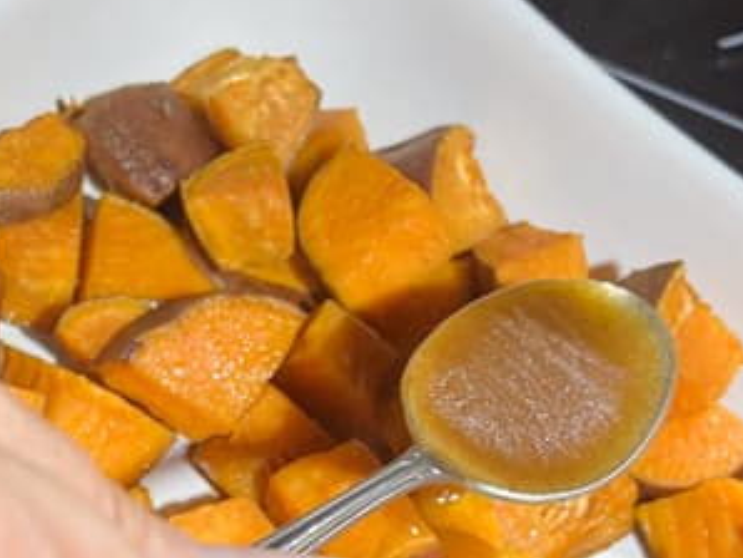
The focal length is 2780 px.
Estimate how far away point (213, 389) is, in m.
0.475
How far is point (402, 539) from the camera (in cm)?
46.1
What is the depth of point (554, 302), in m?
0.469
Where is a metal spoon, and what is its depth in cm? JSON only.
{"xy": [517, 402], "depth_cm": 46.1}
